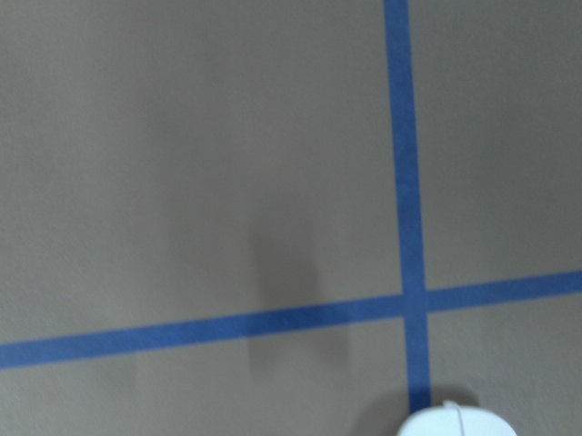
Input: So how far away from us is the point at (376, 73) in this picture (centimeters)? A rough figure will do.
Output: 17
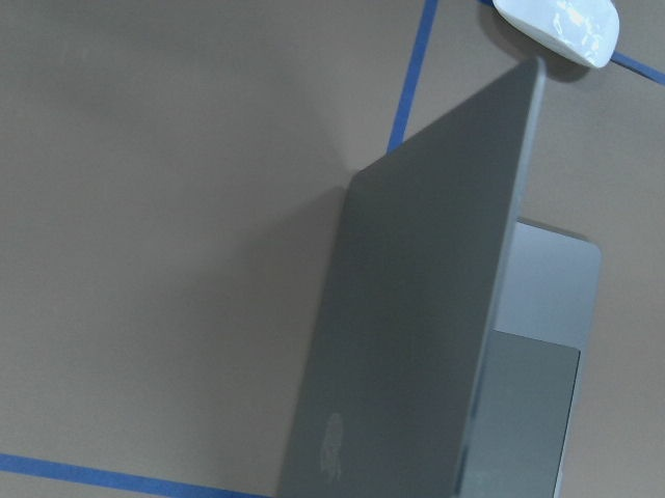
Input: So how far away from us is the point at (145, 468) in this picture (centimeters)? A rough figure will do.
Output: 30
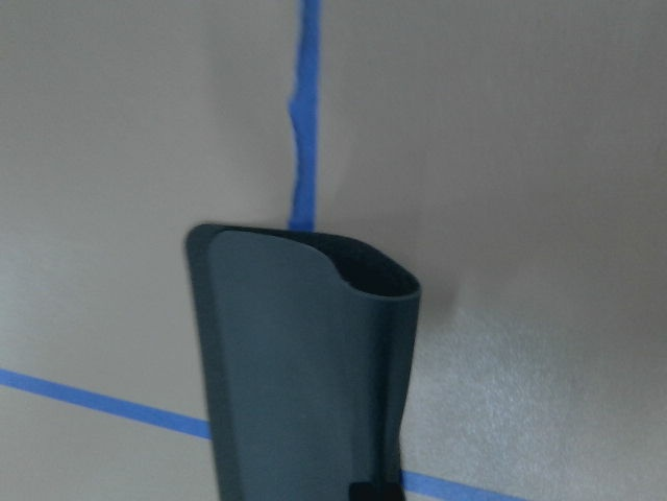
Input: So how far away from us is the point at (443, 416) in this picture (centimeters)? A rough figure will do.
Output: 18
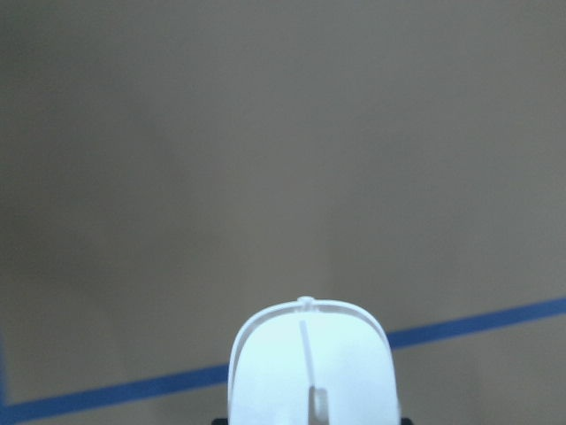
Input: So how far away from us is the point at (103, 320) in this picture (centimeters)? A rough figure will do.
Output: 25
